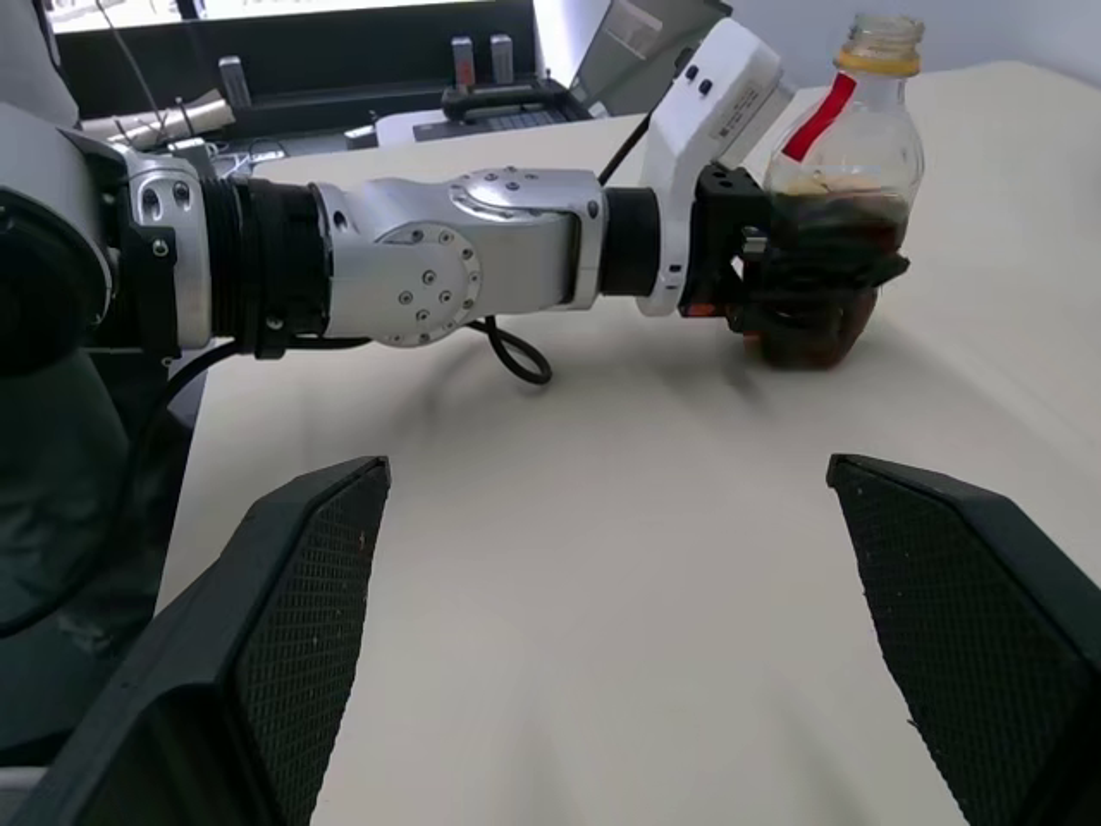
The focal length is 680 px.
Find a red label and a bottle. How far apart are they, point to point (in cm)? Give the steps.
Red label: pixel (809, 133), depth ≈ 28.6 cm
Bottle: pixel (843, 179), depth ≈ 28.1 cm
Gap across the image ≈ 2.5 cm
Depth gap = 28.6 − 28.1 = 0.5 cm
Total distance = √(gap across the image² + depth gap²) = √(2.5² + 0.5²) = 2.5 cm
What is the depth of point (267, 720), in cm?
6.2
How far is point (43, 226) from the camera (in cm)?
18.8
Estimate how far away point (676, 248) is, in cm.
28.6
